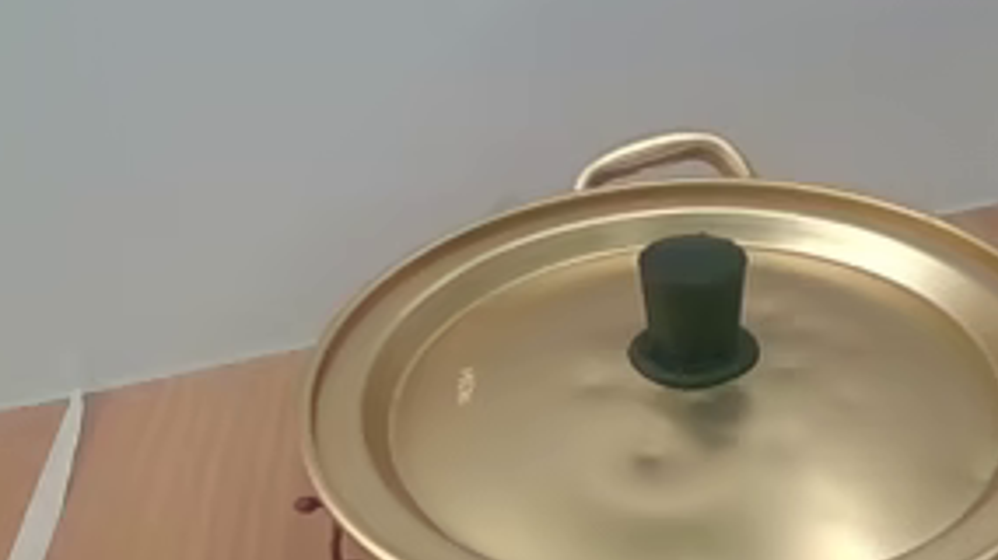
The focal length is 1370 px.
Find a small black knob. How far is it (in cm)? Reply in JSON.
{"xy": [691, 348], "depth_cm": 28.4}
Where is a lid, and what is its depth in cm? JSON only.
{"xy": [747, 404], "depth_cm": 27.8}
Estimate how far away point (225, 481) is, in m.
0.43
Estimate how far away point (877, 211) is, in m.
0.35
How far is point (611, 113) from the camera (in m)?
0.47
